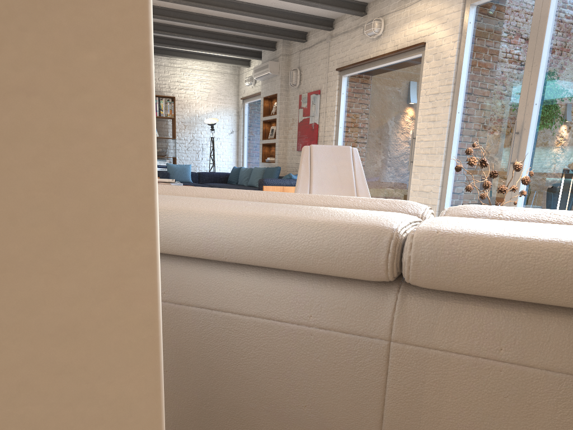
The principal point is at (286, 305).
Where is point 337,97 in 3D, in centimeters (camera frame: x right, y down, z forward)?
(79, -328, 766)

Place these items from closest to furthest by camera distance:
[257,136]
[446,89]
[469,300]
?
[469,300]
[446,89]
[257,136]

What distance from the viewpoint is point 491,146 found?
17.0ft

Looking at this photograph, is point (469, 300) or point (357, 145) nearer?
point (469, 300)

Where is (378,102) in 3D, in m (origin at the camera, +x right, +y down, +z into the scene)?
(1.29, -2.86, 6.86)

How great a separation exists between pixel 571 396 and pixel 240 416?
548 millimetres

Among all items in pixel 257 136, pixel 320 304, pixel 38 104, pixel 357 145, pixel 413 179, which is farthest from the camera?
pixel 257 136

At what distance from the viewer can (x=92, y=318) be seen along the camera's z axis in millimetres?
425

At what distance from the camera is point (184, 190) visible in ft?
3.87

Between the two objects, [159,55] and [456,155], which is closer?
[456,155]

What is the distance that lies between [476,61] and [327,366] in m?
5.58

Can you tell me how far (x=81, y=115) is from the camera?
0.38 meters

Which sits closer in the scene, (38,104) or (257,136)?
(38,104)

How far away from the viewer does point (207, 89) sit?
1112 cm

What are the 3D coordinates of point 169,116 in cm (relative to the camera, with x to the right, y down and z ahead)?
(-254, -412, 1060)

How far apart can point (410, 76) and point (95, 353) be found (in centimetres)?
674

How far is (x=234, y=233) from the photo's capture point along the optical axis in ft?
2.70

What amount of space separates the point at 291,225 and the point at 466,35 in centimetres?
564

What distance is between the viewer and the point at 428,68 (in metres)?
5.79

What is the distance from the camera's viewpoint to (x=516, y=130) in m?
4.81

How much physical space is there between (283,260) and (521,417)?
0.43m

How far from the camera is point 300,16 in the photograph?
733 cm

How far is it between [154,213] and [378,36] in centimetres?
724
